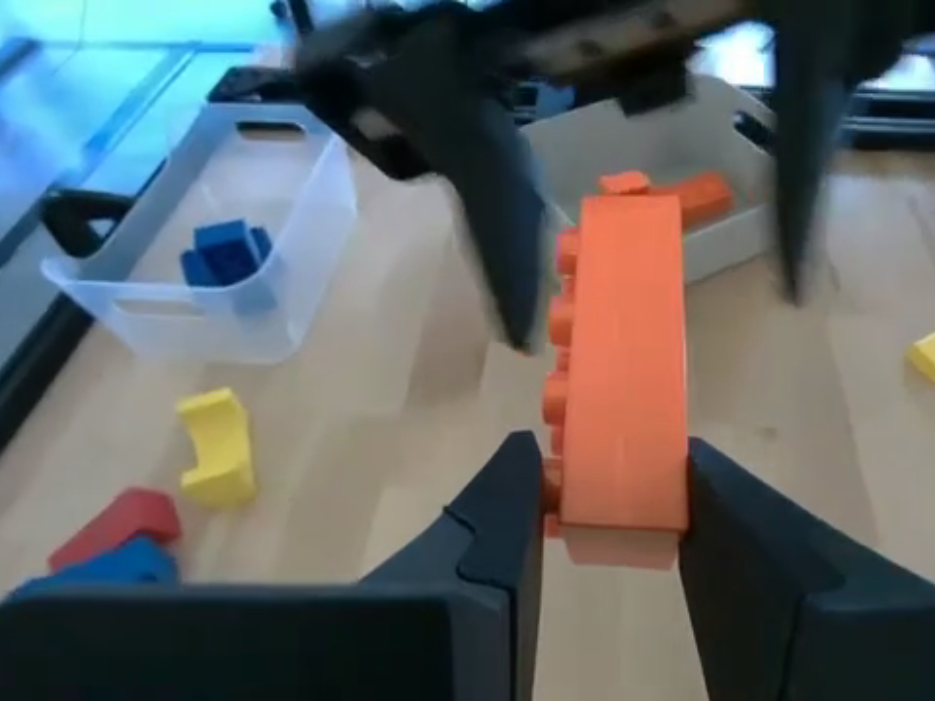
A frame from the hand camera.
Find which of the blue block near (141, 563) and the orange block near (616, 324) lies farther from the camera.
That would be the blue block.

What's the grasp width for the orange block near (616, 324)?
It's about 0.023 metres across.

Measure the blue block near (141, 563) to the red block near (141, 515), straight line.
Roughly 0.038 metres in a straight line.

What's the camera depth reading for the red block near (141, 515)?
It's roughly 0.348 metres from the lens.

